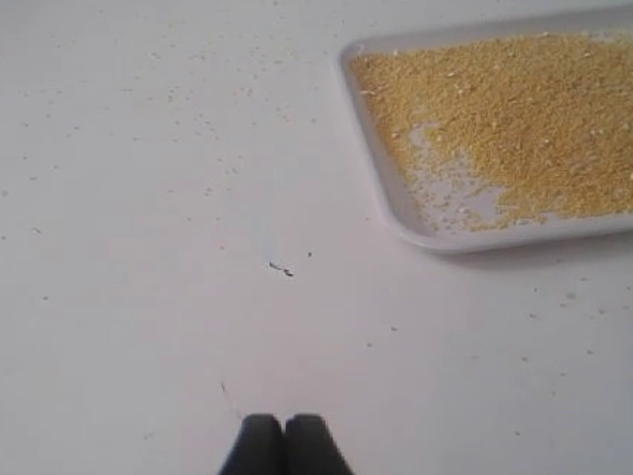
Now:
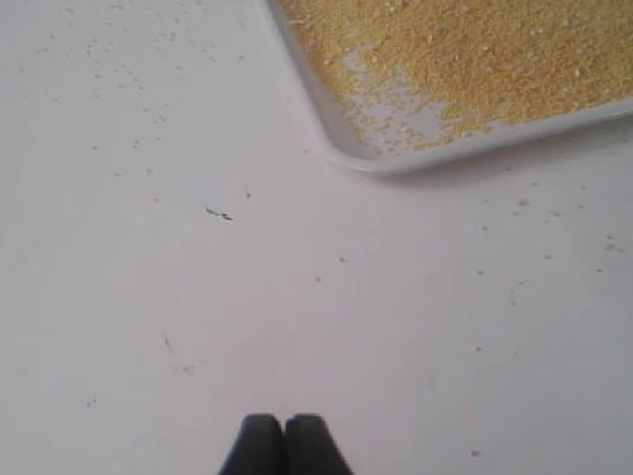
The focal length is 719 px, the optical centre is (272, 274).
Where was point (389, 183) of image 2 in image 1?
[443, 261]
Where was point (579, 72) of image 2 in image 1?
out of view
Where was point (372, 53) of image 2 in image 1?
[438, 132]
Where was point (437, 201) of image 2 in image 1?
[487, 283]
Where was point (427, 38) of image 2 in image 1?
[491, 124]
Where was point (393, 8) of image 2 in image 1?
[461, 90]
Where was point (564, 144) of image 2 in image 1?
[614, 244]
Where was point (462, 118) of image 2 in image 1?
[518, 206]
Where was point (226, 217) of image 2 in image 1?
[287, 273]
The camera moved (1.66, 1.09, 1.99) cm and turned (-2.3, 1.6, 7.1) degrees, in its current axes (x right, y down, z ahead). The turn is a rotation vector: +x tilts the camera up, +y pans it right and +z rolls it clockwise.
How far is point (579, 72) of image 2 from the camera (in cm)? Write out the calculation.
Match in image 1: out of view, so can't triangulate
Depth: about 33.8 cm
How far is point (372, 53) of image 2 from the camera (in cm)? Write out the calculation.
Match in image 1: (438, 132)
Lens distortion: small
Corrected for the turn = (438, 132) rotated by (2.3, -1.6, -7.1) degrees = (398, 84)
Shift in y = 84 - 53 = 31 px
Pixels from centre = 84 - 274 = -190 px
Depth = (focal length * move down - pixels from centre * move ahead) / shift = (719 * 1.09 - (-190) * 1.99) / 31 = (783.71 - (-378.1)) / 31 = 1161.81 / 31 = 37.5 cm
